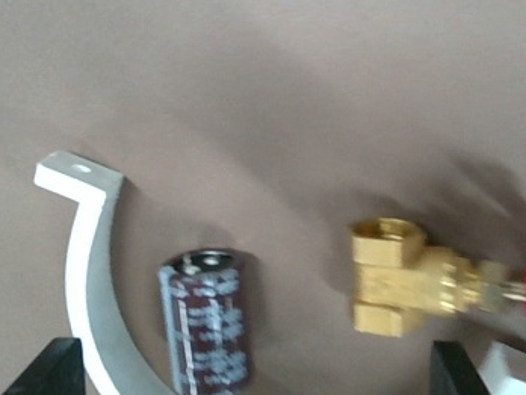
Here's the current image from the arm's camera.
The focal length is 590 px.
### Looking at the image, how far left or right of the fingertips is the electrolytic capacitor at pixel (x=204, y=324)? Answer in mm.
left: 20 millimeters

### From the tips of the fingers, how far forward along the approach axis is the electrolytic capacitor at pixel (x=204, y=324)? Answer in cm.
3.6 centimeters

